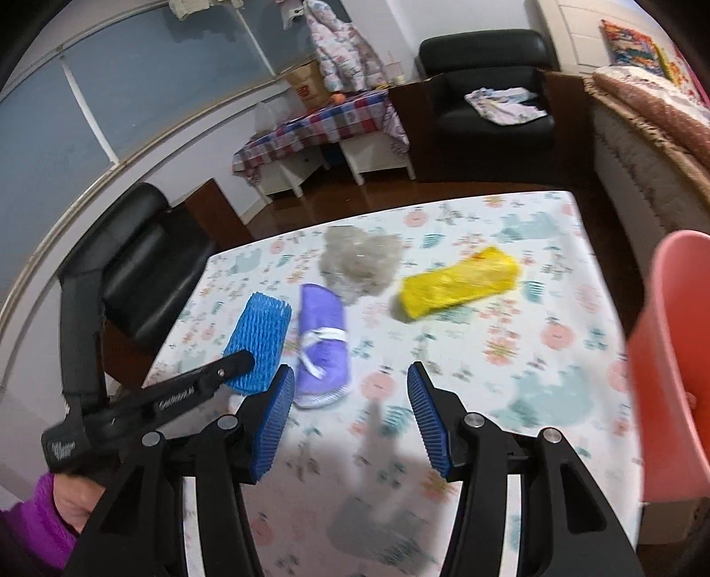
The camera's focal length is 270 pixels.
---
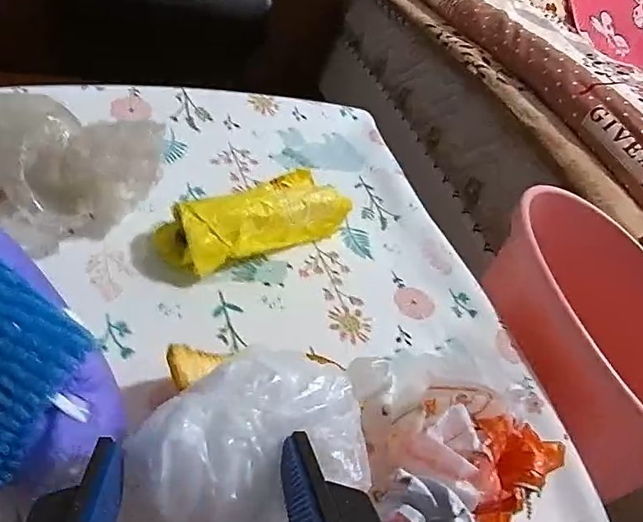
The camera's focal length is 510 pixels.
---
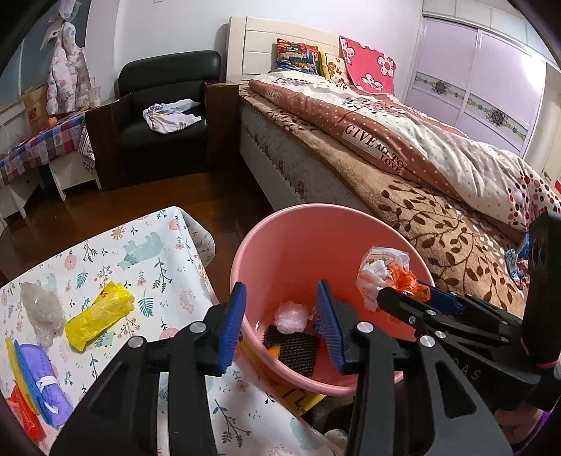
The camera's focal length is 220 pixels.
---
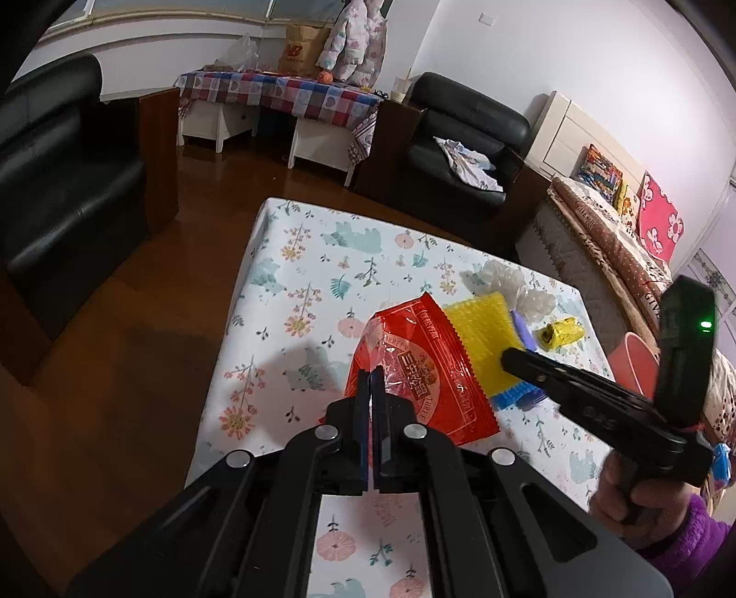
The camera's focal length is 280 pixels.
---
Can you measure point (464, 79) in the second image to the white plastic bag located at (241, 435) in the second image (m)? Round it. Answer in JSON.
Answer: {"value_m": 0.82}
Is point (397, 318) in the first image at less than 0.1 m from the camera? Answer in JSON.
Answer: {"value": false}
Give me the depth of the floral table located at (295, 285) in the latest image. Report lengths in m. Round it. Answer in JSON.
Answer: {"value_m": 0.24}
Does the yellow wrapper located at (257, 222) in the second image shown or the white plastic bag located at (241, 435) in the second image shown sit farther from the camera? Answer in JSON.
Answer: {"value": "yellow wrapper"}
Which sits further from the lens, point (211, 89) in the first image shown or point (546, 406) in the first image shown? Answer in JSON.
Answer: {"value": "point (211, 89) in the first image shown"}
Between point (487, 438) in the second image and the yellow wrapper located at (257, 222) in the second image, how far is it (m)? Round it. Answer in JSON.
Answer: {"value_m": 0.12}
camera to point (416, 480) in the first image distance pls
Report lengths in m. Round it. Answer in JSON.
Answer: {"value_m": 0.13}
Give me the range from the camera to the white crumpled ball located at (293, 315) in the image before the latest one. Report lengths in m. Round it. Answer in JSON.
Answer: {"value_m": 0.34}
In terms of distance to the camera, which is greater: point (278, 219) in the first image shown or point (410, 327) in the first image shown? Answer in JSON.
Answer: {"value": "point (278, 219) in the first image shown"}
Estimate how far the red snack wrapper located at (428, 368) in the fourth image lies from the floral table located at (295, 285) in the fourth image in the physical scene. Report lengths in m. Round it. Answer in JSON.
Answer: {"value_m": 0.14}
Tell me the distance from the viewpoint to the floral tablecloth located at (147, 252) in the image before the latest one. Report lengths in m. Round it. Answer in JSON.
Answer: {"value_m": 0.22}
